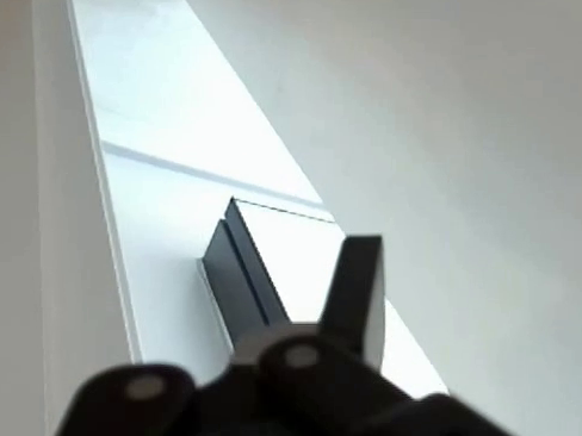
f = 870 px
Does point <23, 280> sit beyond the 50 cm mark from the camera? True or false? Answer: false
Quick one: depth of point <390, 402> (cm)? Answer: 10.2 cm
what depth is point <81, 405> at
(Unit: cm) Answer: 11.2 cm
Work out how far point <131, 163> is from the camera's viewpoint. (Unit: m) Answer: 0.949 m
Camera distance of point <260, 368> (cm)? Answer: 11.7 cm
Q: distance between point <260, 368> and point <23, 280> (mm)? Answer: 267 mm
